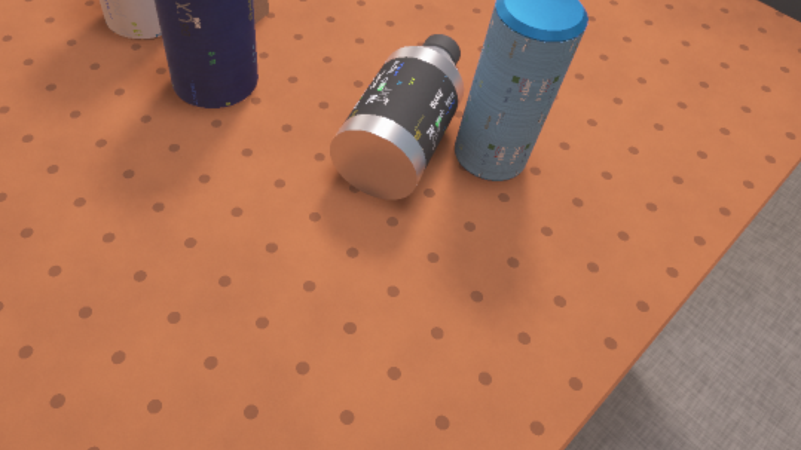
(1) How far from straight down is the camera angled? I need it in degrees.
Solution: 35°
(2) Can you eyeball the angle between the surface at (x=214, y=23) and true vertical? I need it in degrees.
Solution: 0°
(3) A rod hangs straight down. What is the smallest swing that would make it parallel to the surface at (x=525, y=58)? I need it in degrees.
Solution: 0°
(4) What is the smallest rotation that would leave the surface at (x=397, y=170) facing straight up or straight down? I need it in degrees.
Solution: 90°
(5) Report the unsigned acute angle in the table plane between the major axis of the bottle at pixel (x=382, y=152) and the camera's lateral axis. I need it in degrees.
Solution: 67°
